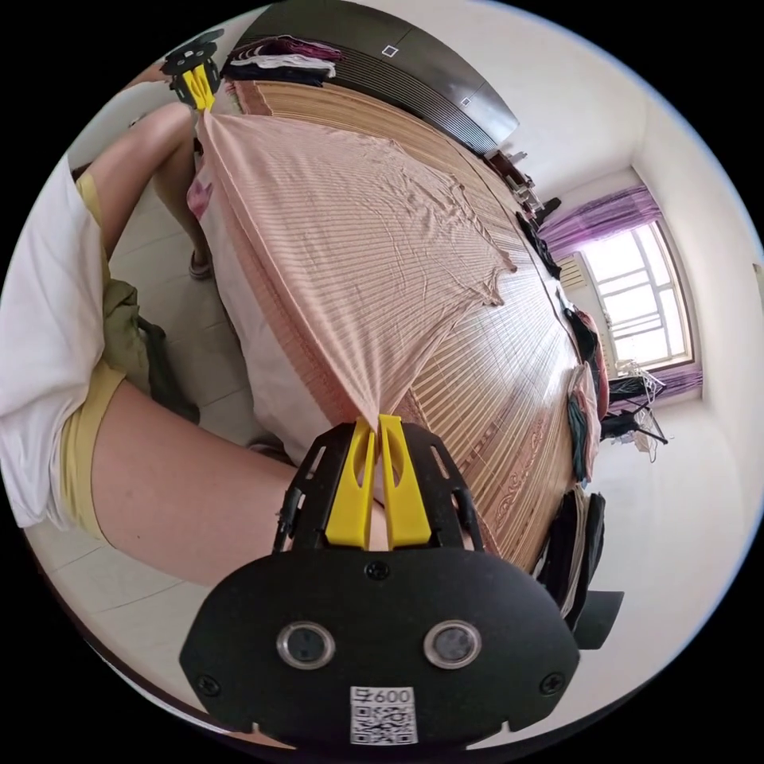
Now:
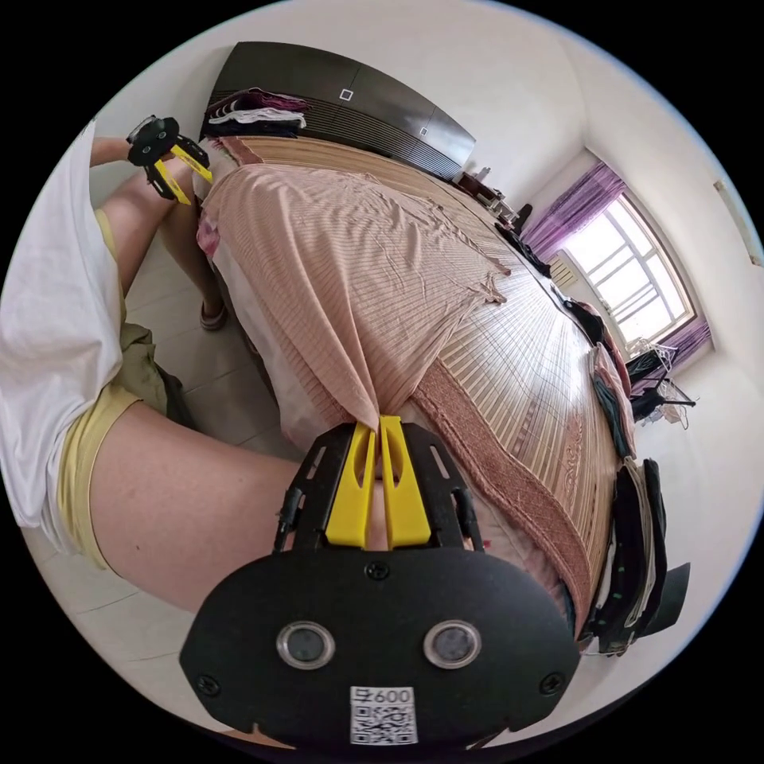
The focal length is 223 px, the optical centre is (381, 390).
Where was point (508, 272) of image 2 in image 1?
[514, 269]
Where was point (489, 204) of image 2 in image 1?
[516, 189]
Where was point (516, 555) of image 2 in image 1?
hidden
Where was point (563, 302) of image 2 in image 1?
[564, 310]
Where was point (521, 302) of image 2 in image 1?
[518, 308]
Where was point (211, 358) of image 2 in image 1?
[198, 307]
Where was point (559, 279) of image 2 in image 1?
[567, 280]
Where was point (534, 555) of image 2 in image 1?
hidden
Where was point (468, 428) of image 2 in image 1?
hidden
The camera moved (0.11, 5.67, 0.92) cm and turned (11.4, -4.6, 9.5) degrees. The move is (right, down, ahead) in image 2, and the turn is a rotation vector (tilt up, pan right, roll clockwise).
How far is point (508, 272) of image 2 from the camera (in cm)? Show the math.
Same point in image 1: (514, 269)
Lens distortion: too large to triangulate
Estimated depth ≈ 59.8 cm
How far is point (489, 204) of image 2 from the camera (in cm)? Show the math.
Same point in image 1: (516, 189)
Lens distortion: too large to triangulate
Estimated depth ≈ 161.2 cm
